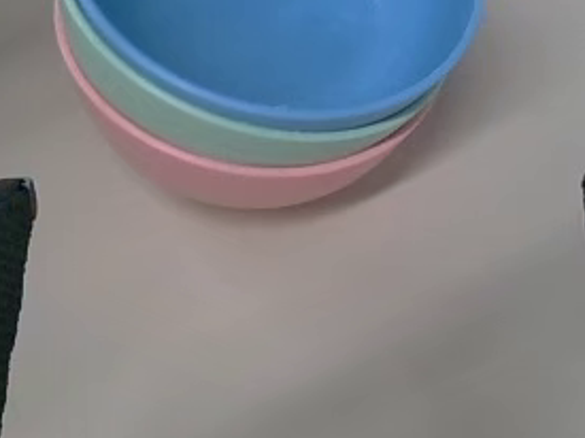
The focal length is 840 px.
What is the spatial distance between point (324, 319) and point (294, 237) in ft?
0.107

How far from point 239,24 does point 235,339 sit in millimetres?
116

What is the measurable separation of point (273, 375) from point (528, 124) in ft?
0.479

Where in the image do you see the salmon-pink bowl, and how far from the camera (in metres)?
[222, 175], 0.254 metres

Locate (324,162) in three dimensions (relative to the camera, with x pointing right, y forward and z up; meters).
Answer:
(0.009, 0.256, 0.018)

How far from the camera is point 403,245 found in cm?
30.4

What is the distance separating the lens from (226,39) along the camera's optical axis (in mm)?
307

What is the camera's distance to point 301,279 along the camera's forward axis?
294 mm

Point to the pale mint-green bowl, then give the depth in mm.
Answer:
(201, 124), 237 mm

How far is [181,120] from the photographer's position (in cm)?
23.8

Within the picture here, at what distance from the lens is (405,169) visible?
1.055 feet

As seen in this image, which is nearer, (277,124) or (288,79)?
(277,124)

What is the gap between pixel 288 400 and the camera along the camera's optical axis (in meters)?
0.273

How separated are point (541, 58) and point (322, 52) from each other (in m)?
0.106

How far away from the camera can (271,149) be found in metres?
0.243

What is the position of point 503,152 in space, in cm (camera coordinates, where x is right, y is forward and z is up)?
(8.1, 32.9, 2.7)

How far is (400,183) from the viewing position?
1.043 ft

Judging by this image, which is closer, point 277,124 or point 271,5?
point 277,124
